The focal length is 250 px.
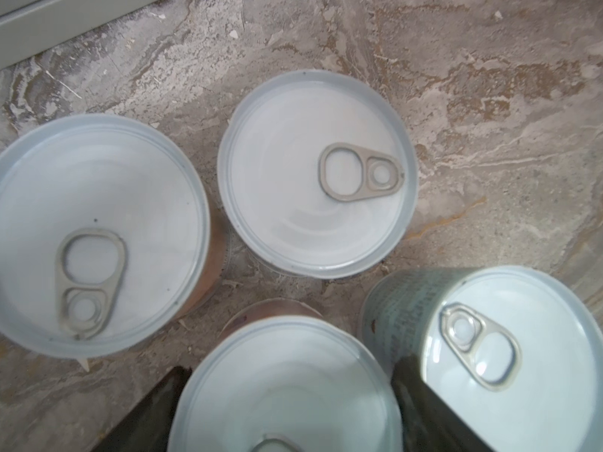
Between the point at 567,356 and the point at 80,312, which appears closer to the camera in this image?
the point at 80,312

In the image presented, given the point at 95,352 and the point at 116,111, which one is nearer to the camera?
the point at 95,352

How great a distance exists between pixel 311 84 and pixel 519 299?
0.109m

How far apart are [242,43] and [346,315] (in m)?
0.175

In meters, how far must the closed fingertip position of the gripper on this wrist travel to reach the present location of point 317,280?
0.063

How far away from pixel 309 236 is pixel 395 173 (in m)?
0.041

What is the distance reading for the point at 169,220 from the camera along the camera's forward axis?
0.084m

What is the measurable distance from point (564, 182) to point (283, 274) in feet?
0.671

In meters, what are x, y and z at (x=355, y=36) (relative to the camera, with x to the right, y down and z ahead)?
(0.036, -0.122, 0.181)

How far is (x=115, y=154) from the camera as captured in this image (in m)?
0.085

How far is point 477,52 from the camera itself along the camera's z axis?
0.640 ft

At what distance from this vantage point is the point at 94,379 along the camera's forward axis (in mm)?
123

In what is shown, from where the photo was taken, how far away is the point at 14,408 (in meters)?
0.116

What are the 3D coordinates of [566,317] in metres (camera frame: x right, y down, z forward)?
(0.100, 0.032, 0.101)

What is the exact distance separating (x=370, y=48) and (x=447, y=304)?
16.5 centimetres

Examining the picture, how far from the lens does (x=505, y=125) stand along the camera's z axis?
188 millimetres

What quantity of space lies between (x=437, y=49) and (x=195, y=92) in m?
0.171

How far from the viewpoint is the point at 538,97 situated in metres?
0.197

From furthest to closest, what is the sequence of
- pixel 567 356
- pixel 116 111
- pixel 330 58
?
pixel 330 58 > pixel 116 111 > pixel 567 356

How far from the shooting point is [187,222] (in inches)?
3.32

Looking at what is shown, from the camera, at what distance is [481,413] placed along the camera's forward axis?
0.092 m

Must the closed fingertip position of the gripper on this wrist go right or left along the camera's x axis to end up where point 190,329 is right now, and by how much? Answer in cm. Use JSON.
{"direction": "left", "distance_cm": 5.5}

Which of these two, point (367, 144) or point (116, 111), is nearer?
point (367, 144)

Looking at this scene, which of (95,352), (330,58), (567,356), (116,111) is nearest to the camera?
(95,352)

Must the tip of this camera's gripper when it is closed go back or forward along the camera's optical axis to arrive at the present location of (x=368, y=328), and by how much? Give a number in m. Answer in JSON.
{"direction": "forward", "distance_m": 0.042}

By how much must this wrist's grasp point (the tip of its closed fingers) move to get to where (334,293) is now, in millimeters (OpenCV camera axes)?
(25, -16, 57)

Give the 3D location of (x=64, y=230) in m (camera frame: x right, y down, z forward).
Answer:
(-0.079, 0.002, 0.080)
